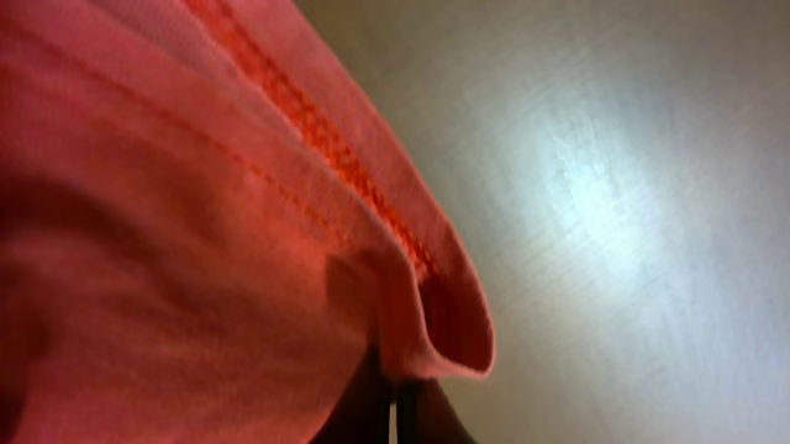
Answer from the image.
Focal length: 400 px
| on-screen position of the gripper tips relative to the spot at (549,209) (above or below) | below |
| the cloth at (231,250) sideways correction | left 1.3 in |
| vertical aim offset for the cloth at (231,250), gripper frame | up 1.2 in |
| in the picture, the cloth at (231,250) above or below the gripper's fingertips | above |
